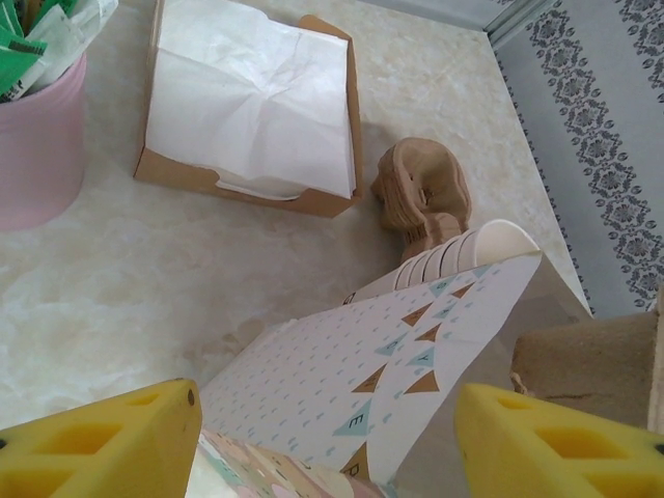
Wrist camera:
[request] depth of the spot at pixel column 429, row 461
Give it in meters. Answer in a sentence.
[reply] Looking through the camera, the spot at pixel column 429, row 461 is about 0.107 m away.
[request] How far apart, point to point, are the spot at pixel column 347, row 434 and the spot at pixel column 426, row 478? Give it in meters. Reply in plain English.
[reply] Straight-line distance, the spot at pixel column 347, row 434 to the spot at pixel column 426, row 478: 0.032 m.
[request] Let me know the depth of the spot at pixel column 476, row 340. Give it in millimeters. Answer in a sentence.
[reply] The camera sees the spot at pixel column 476, row 340 at a depth of 136 mm.
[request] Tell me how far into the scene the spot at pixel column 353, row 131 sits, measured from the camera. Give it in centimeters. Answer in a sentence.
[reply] From the lens, the spot at pixel column 353, row 131 is about 43.9 cm away.
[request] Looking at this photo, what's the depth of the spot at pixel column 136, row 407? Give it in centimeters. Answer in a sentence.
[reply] From the lens, the spot at pixel column 136, row 407 is about 7.6 cm away.
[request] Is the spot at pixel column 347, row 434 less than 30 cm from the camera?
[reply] yes
